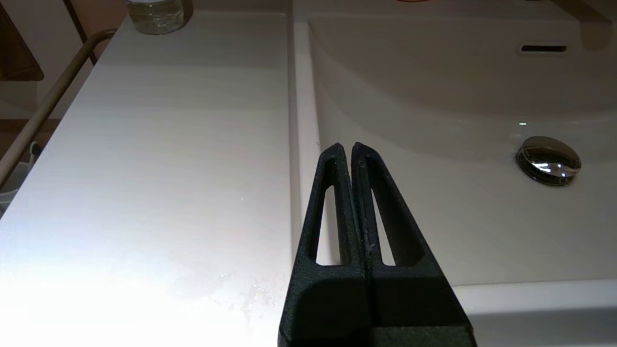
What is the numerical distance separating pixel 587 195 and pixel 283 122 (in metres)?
0.350

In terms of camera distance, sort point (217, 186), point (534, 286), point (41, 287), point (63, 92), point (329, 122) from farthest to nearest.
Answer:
point (63, 92), point (329, 122), point (217, 186), point (41, 287), point (534, 286)

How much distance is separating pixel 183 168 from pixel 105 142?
85 mm

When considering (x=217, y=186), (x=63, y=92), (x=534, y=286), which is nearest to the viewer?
(x=534, y=286)

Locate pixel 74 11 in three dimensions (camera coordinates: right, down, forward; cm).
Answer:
(-34.4, -23.9, 53.5)

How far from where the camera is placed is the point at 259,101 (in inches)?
15.61

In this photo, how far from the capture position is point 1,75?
583mm

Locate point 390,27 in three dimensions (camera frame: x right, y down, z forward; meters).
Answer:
(0.096, -0.170, 0.421)

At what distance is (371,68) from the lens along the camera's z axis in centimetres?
44.4

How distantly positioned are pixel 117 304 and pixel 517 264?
340mm

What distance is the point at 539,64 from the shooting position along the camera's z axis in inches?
17.64

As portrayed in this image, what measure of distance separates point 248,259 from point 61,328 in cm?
12.7

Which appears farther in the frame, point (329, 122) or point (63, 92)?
point (63, 92)

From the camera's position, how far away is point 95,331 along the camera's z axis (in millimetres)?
237

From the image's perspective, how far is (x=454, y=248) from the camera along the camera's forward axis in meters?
0.344

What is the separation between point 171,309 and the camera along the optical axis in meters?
0.247

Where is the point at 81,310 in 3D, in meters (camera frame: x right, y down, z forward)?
(-0.153, 0.092, 0.246)

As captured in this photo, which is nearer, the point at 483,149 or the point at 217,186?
the point at 217,186

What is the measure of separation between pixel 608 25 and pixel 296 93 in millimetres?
406

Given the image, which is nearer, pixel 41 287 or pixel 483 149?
pixel 41 287

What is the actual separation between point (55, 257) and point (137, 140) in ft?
0.413

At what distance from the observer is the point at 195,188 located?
1.039ft

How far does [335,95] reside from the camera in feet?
1.345
